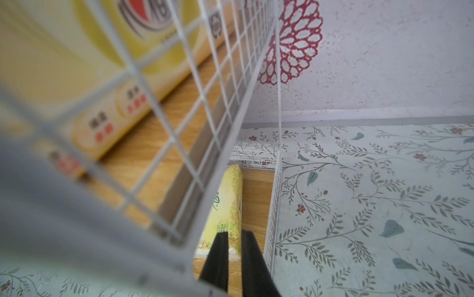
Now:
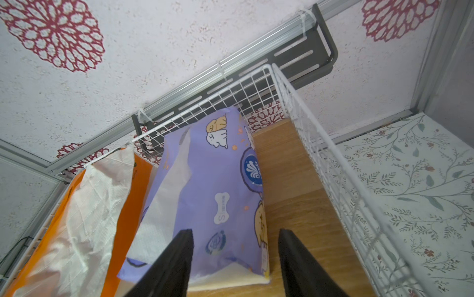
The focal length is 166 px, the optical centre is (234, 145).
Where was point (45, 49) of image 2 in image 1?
out of view
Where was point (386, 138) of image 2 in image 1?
[464, 140]
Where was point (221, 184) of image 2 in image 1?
moved
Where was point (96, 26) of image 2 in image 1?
out of view
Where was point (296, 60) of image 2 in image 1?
out of view
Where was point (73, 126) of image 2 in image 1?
out of view
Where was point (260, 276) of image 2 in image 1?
moved
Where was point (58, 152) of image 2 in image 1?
out of view
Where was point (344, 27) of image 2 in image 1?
out of view
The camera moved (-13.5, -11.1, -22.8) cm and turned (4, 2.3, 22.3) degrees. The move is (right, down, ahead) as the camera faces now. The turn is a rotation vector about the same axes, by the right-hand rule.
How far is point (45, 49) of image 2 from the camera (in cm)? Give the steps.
Match in image 1: out of view, so can't triangulate
Depth by eye ≈ 35.3 cm
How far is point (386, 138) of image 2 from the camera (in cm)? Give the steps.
Match in image 1: (464, 140)
Lens distortion: small
With the camera's turn undone = (464, 140) rotated by (-4, -2.3, -22.3) degrees = (427, 71)
Shift in y = 71 − 138 = -67 px
Pixels from centre = 71 − 145 = -74 px
Depth = (focal length × move down − pixels from centre × move ahead) ÷ shift = (166 × (-11.1) − (-74) × (-22.8)) ÷ (-67) = (-1842.6 − 1687.2) ÷ (-67) = -3529.8 ÷ (-67) = 52.7 cm
